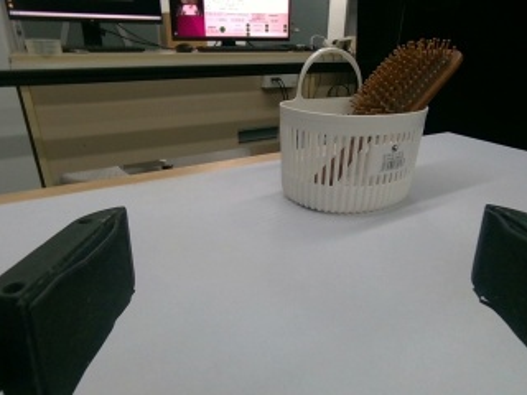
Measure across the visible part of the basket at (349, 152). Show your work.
Real size ≈ 14.2 cm
Edge pixels: (280, 118), (416, 151)
Size in pixels = sqrt((416 - 280)^2 + (151 - 118)^2) = 140 px
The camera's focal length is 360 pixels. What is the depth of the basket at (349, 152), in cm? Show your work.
Distance = focal length * real size / size in pixels = 360 * 14.2 / 140 = 36.5 cm
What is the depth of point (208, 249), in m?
0.305
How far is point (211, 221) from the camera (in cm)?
35.5
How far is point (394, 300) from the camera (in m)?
0.244
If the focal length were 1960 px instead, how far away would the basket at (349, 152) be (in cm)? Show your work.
Distance = focal length * real size / size in pixels = 1960 * 14.2 / 140 = 198.8 cm
